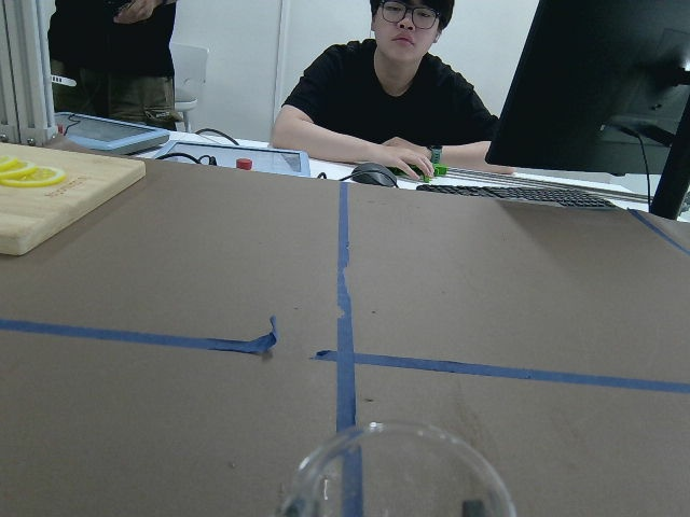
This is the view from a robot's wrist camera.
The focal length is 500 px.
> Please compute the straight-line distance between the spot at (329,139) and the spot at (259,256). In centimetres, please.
roughly 81.6 centimeters
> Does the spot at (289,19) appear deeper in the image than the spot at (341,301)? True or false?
true
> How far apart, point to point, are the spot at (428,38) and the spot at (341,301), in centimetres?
roughly 93.4 centimeters
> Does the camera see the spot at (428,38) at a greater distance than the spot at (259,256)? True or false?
true
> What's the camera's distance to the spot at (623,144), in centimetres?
roughly 77.8 centimeters
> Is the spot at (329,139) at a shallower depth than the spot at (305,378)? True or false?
false
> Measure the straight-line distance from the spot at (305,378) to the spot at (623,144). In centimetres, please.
roughly 71.8 centimeters
